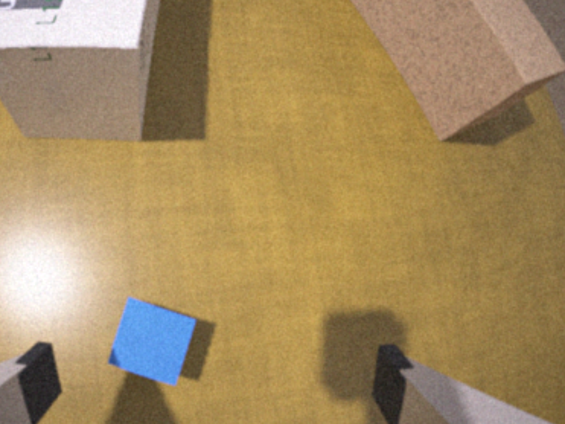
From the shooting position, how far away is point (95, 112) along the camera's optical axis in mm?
155

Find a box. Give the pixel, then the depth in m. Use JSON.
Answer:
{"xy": [76, 26], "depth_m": 0.111}

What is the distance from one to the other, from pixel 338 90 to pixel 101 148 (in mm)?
152

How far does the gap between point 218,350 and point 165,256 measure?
0.173 ft

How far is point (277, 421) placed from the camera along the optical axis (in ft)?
0.573

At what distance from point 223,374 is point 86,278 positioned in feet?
0.268

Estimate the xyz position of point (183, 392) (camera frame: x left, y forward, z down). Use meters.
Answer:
(0.046, 0.164, 0.087)

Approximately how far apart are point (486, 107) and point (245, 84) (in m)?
0.152

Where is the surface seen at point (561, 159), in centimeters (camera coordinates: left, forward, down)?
(-29.2, 32.1, -5.4)

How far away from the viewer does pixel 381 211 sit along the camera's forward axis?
22.6 cm

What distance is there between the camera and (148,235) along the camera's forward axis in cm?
17.9

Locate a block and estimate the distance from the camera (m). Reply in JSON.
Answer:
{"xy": [151, 342], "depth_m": 0.140}

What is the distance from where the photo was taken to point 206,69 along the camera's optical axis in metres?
0.213

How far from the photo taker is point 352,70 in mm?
249

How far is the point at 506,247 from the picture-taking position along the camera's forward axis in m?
0.257

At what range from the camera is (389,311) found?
0.211 m
